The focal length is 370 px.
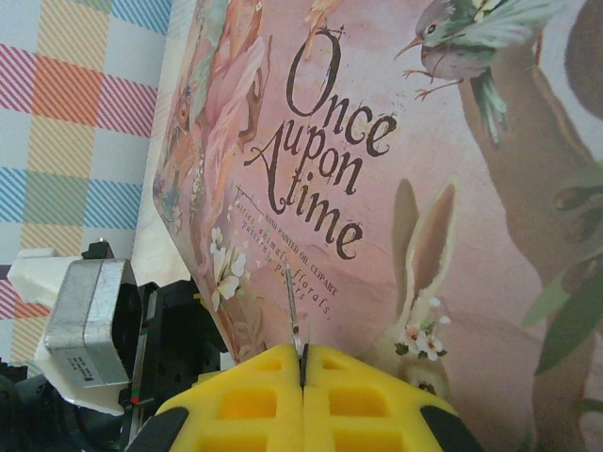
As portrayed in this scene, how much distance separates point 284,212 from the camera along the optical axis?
125 millimetres

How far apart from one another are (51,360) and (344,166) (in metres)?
0.13

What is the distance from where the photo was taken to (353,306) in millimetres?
96

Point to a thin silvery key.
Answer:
(292,308)

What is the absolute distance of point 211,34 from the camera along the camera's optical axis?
18.7cm

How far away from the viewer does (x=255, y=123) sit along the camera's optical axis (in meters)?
0.14

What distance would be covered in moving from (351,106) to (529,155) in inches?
1.96

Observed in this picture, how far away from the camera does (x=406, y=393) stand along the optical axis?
2.66 inches

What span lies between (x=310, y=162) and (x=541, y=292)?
72 mm

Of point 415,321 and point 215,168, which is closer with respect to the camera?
point 415,321

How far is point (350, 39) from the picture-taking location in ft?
0.34

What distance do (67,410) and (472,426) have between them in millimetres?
207

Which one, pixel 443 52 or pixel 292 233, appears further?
pixel 292 233

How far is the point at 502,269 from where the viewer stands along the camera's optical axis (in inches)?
2.59

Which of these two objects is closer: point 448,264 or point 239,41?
point 448,264

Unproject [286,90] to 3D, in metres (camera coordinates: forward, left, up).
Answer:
(0.128, 0.004, 0.048)

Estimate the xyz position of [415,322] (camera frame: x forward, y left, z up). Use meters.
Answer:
(0.080, -0.026, -0.021)

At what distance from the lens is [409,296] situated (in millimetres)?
82
